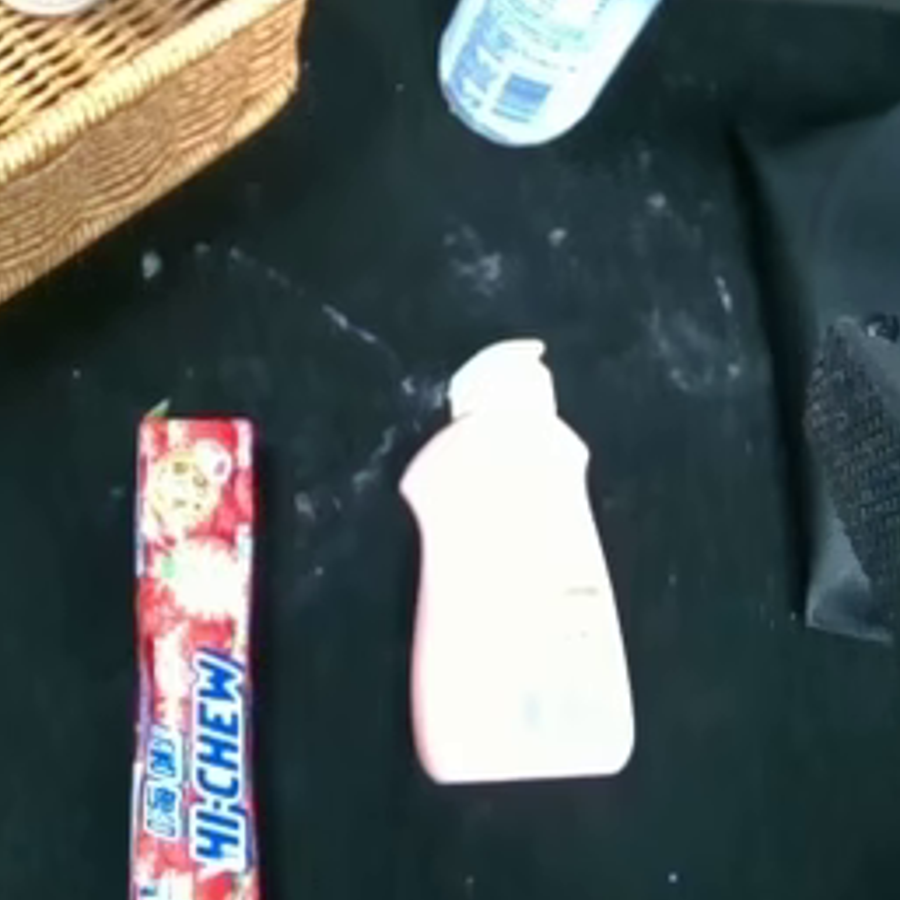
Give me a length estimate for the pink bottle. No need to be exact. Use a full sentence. In real life, the pink bottle is about 115 millimeters long.
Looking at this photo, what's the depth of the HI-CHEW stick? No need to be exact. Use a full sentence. The camera is separated from the HI-CHEW stick by 275 millimeters.
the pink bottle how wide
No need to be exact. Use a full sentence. For the pink bottle, the width is 46 millimeters.
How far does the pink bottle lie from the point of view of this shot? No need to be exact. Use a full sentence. The image puts the pink bottle at a depth of 285 millimeters.
